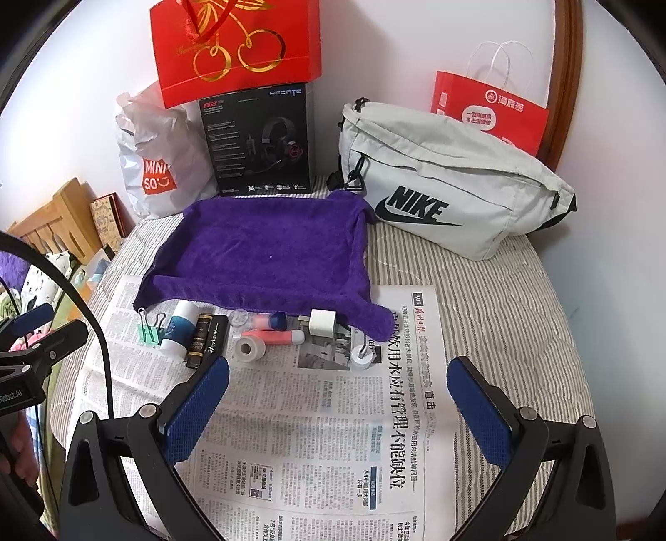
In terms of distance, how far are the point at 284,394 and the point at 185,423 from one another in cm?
20.7

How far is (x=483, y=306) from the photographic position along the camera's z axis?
33.1 centimetres

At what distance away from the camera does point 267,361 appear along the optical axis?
283 mm

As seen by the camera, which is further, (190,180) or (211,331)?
(190,180)

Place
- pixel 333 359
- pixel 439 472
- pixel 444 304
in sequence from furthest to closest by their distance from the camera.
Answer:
pixel 444 304 → pixel 333 359 → pixel 439 472

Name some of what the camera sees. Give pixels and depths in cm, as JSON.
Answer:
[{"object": "small white cap", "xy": [361, 357], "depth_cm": 28.6}, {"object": "plug", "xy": [323, 323], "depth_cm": 28.9}, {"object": "tape roll", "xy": [251, 348], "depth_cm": 25.9}]

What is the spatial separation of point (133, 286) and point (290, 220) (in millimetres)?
315

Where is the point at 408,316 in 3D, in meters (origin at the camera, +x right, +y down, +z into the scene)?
(0.090, 0.043, 0.317)

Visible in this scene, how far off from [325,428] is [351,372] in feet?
0.240

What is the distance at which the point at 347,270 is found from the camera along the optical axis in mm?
366

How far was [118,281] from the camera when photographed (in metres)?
0.361

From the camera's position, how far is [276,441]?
8.56 inches

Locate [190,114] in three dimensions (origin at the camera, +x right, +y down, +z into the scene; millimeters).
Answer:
(-329, -375, 407)

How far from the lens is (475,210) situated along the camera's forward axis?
32.3cm

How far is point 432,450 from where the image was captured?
8.36 inches

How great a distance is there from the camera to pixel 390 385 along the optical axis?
0.263 meters

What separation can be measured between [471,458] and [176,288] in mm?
439

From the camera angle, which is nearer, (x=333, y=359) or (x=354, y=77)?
(x=333, y=359)
